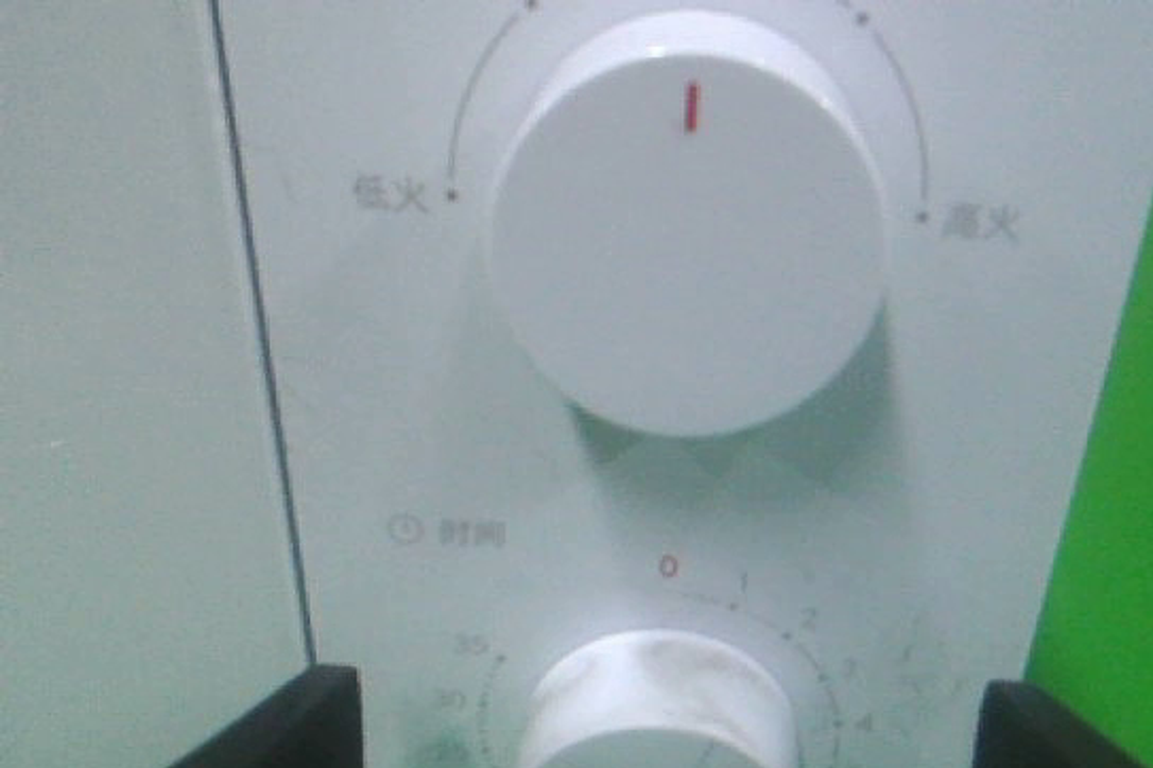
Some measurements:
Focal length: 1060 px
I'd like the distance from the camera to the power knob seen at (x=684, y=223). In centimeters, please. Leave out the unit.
9

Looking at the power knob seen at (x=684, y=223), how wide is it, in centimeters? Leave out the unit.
3

